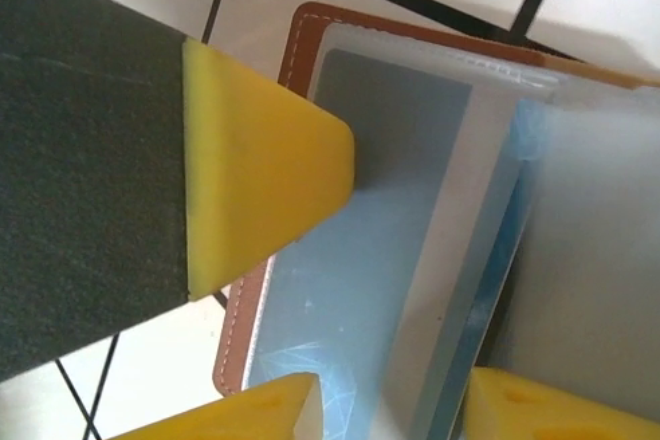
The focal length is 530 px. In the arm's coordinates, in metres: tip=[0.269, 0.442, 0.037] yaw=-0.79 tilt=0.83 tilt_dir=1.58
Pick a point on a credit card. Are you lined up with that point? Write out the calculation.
Credit card: pixel (468, 279)
Spot straight below the gripper: (422, 386)
Offset right in the image ≈ 0.012 m
Offset up in the image ≈ 0.021 m
Image right, in the arm's axes = (cos(yaw), sin(yaw)) = (cos(-0.79), sin(-0.79)) = (0.704, -0.710)
Image up, in the arm's axes = (-sin(yaw), cos(yaw)) = (0.710, 0.704)
Move = offset right * image right + offset up * image up = 0.012 * (0.704, -0.710) + 0.021 * (0.710, 0.704) = (0.023, 0.006) m
Target = tip + move = (0.269, 0.442) + (0.023, 0.006) = (0.292, 0.448) m
Distance to move = sqrt(0.023^2 + 0.006^2) = 0.024 m
Lined up (within 0.02 m)? 0.024 >= 0.02, so no
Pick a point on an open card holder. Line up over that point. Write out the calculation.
Open card holder: pixel (395, 157)
Spot straight below the gripper: (422, 386)
Offset right in the image ≈ -0.003 m
Offset up in the image ≈ 0.044 m
Image right, in the arm's axes = (cos(yaw), sin(yaw)) = (cos(-0.79), sin(-0.79)) = (0.704, -0.710)
Image up, in the arm's axes = (-sin(yaw), cos(yaw)) = (0.710, 0.704)
Move = offset right * image right + offset up * image up = -0.003 * (0.704, -0.710) + 0.044 * (0.710, 0.704) = (0.029, 0.033) m
Target = tip + move = (0.269, 0.442) + (0.029, 0.033) = (0.298, 0.475) m
Distance to move = sqrt(0.029^2 + 0.033^2) = 0.044 m
Lined up to begin with (within 0.02 m)? 0.044 >= 0.02, so no
